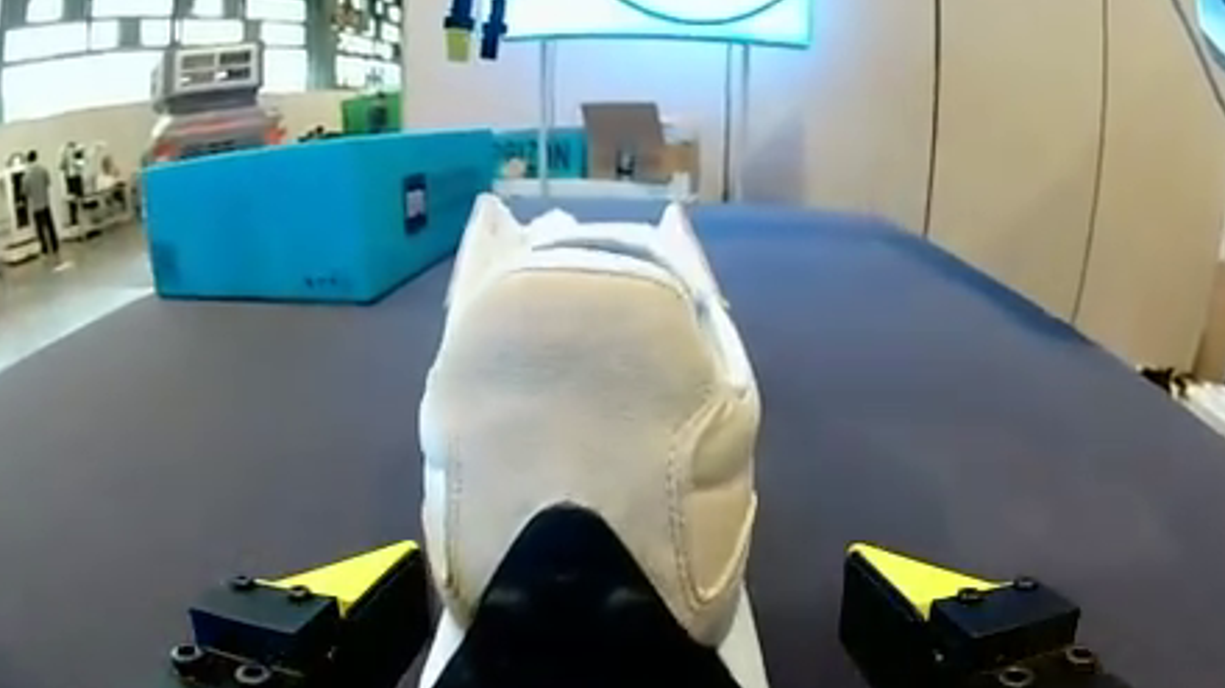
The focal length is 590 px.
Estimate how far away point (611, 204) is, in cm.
104.3
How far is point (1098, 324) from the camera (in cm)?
206.0
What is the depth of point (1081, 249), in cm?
197.0
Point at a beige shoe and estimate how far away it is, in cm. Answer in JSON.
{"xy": [591, 405], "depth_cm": 9.8}
